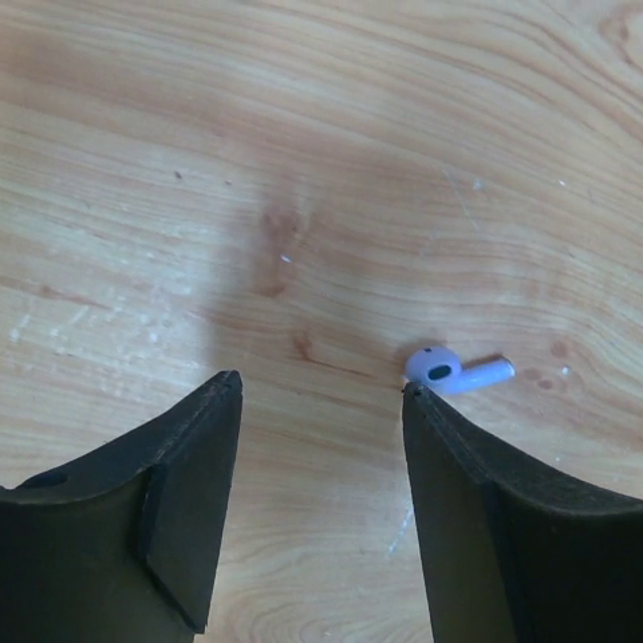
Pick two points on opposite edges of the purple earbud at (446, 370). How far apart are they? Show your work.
Physical size ≈ 2.9 cm
Edge pixels: (406, 363), (501, 381)
Apparent size = sqrt((501 - 406)^2 + (381 - 363)^2) = 97 px
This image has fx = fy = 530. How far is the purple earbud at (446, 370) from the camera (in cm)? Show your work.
Depth = focal length * physical size / apparent size = 530 * 2.9 / 97 = 15.8 cm
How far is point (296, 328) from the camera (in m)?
0.156
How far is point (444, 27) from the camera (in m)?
0.145
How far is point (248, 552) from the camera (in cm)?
16.6
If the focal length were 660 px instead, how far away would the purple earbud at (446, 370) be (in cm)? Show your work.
Depth = focal length * physical size / apparent size = 660 * 2.9 / 97 = 19.7 cm
